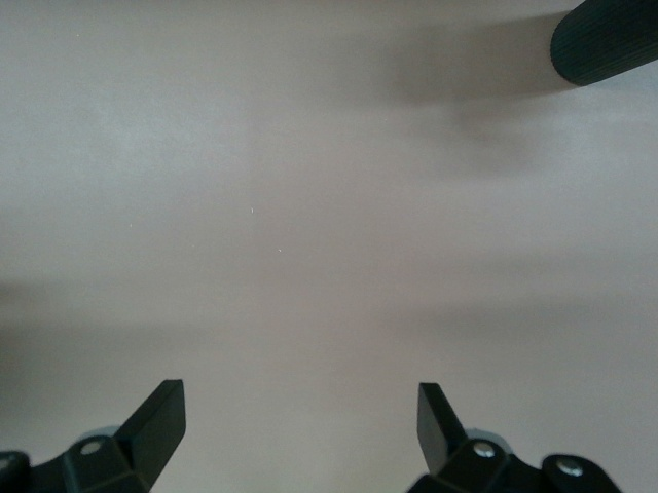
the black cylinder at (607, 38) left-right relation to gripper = right
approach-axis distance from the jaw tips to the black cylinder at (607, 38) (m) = 0.251
